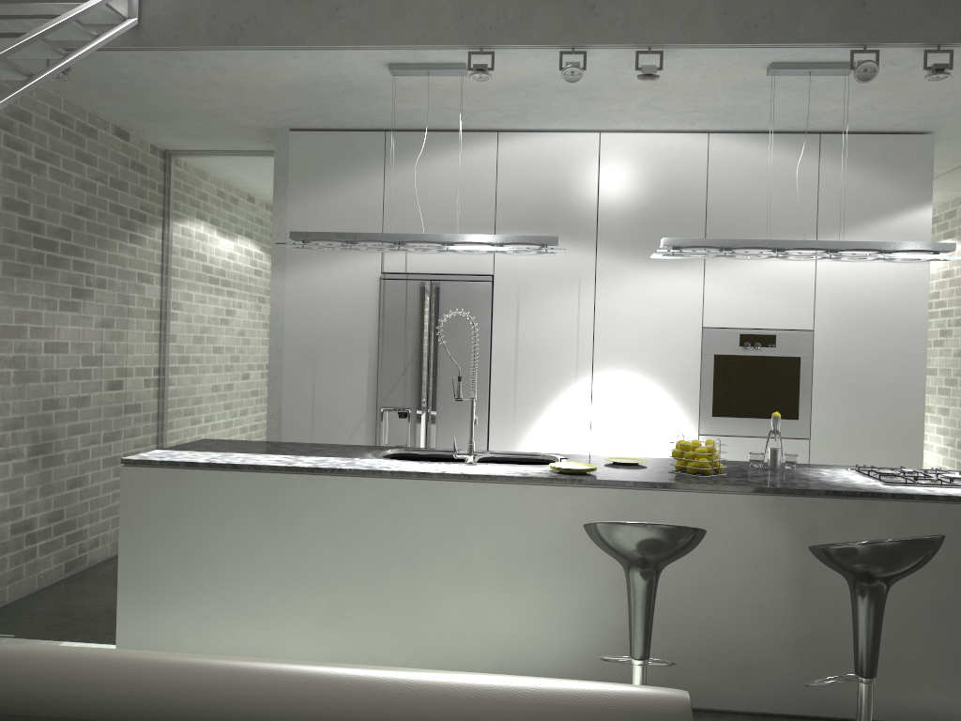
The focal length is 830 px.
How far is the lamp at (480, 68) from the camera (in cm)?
405.9
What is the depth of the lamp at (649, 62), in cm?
399.6
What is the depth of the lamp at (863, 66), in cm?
387.5
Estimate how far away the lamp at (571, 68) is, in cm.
401.0
